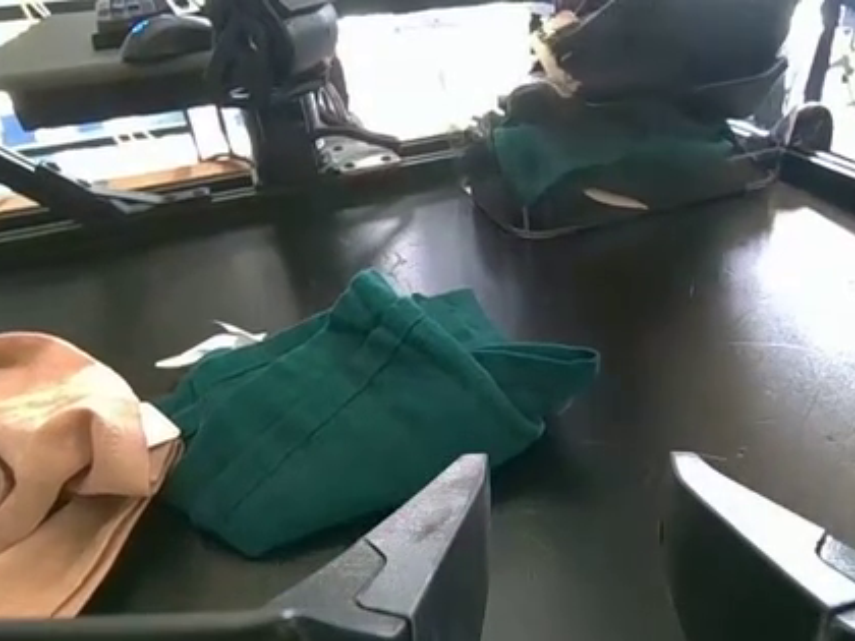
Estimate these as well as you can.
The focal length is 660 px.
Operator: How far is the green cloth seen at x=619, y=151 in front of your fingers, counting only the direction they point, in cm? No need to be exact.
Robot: Approximately 36 cm.
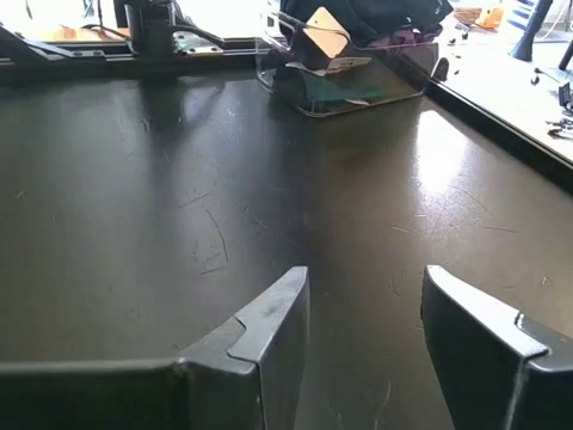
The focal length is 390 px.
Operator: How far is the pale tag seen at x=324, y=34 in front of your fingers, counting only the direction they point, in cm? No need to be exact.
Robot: Approximately 38 cm.
